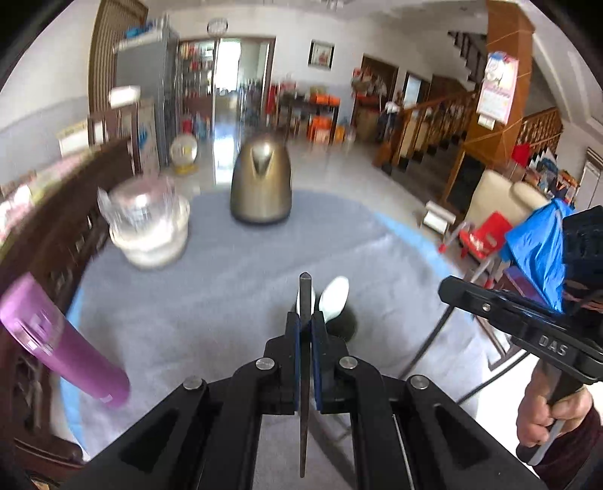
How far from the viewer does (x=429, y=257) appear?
1.756 feet

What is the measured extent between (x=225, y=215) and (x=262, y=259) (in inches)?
7.72

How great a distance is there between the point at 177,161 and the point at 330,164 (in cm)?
184.1

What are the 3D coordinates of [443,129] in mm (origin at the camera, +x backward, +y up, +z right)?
(-2566, 1922, 2130)

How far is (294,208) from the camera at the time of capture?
2.122 feet

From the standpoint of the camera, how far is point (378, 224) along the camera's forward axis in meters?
0.637

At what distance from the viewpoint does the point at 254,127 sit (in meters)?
3.963

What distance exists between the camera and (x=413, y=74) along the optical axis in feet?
11.618

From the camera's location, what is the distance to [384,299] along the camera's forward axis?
43.1 cm

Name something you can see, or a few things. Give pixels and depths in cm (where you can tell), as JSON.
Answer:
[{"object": "black holder", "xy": [345, 326]}, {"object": "worktop", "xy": [226, 294], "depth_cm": 39.6}]

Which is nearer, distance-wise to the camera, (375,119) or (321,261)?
(321,261)

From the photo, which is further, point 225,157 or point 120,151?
point 225,157

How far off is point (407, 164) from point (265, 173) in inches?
116.63

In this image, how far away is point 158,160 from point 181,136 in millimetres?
403

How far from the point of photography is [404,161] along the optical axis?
2.753 meters

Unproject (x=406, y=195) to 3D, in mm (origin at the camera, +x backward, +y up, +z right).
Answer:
(-2394, 718, 1216)

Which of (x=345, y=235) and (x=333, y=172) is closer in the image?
(x=345, y=235)

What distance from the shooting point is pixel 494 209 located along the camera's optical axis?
1.261m
